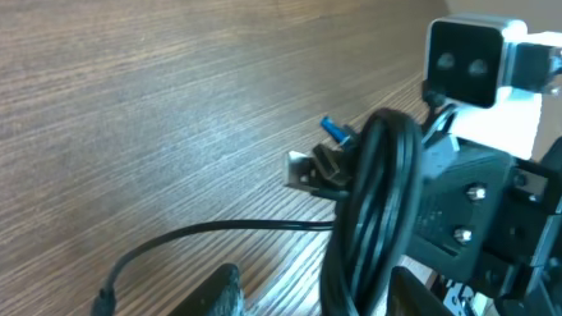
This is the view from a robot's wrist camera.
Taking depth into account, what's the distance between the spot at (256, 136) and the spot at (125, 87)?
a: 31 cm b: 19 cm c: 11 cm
c

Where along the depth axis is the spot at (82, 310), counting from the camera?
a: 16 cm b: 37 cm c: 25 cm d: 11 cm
c

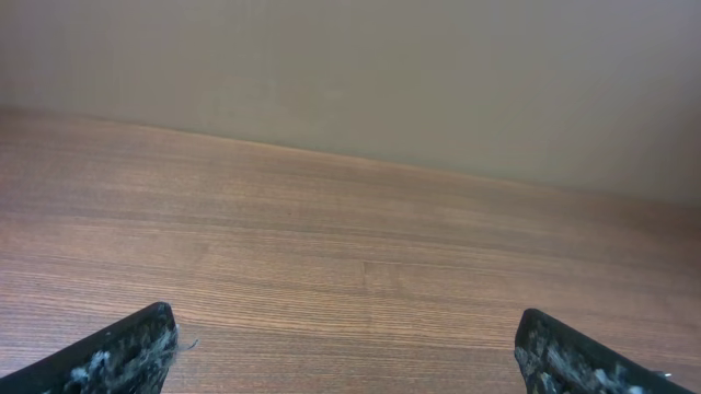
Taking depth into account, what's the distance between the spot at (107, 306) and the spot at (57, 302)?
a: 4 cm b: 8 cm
a

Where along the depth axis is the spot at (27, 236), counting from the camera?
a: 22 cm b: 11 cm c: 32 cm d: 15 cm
c

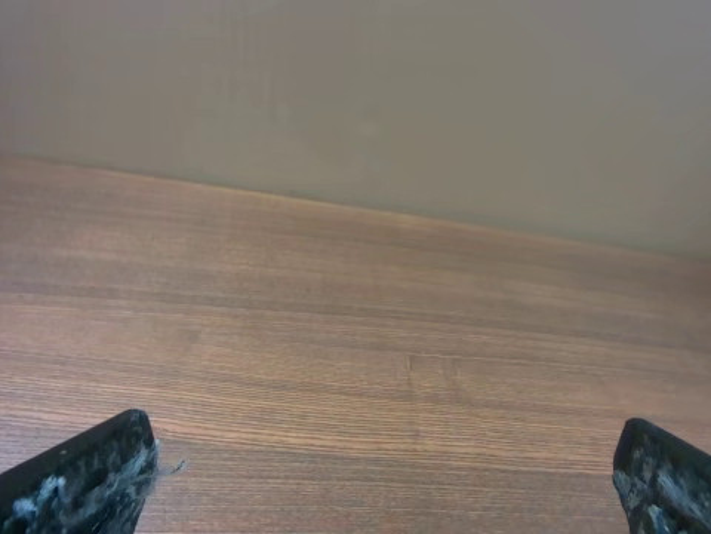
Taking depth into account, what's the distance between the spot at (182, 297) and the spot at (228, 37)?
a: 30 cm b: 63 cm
a

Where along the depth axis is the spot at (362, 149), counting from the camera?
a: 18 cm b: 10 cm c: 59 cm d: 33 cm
c

